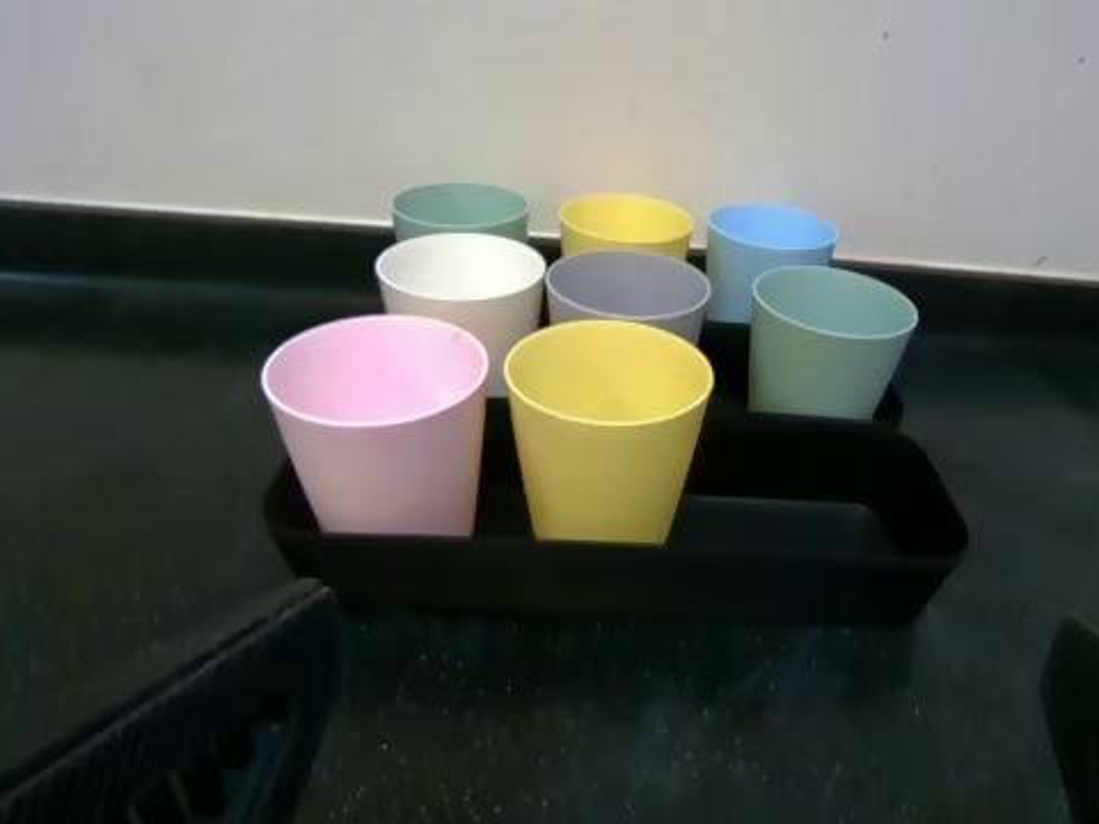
**Question:** Determine the physical width of the yellow cup. Measure in cm. Format: JSON
**Answer:** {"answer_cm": 6}

**Question:** Say the depth of the yellow cup. Measure in cm. Format: JSON
**Answer:** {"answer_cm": 24}

